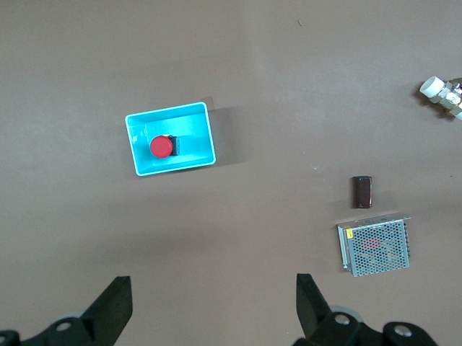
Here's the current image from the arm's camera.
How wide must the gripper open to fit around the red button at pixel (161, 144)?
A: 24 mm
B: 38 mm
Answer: B
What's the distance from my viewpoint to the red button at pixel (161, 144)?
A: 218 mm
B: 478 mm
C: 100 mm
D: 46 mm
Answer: B
